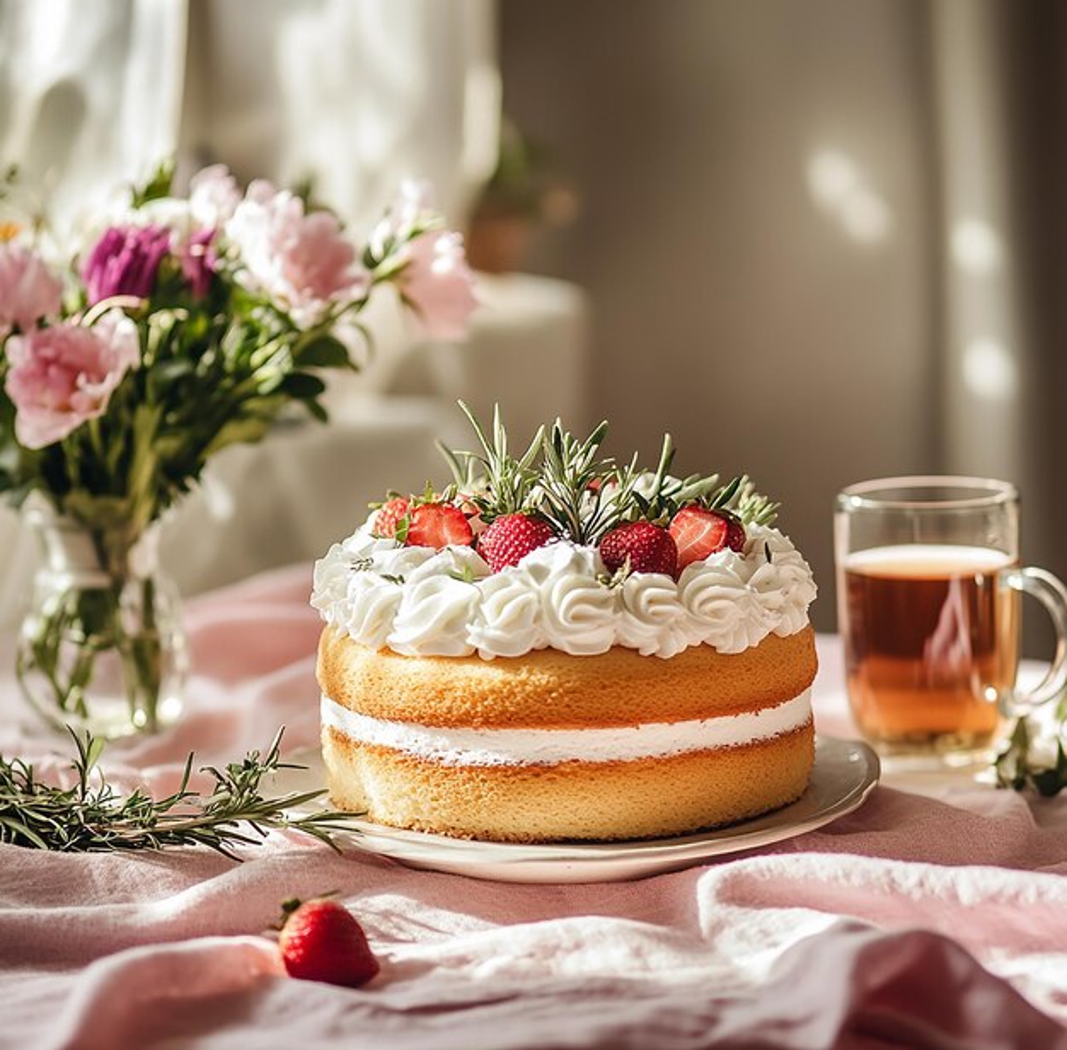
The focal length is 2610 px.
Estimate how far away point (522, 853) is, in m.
0.985
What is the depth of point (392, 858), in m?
1.013
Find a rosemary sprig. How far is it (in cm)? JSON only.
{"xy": [578, 484], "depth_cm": 103.5}
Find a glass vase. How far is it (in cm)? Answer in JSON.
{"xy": [101, 631], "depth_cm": 123.5}
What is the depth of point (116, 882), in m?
0.985
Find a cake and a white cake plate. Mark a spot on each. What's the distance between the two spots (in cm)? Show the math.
Cake: at (565, 650), depth ≈ 98.7 cm
White cake plate: at (611, 859), depth ≈ 97.7 cm
Difference across the image ≈ 8.0 cm
Depth difference = 98.7 − 97.7 = 1.0 cm
Straight-line distance = √(difference across the image² + depth difference²) = √(8.0² + 1.0²) = 8.1 cm
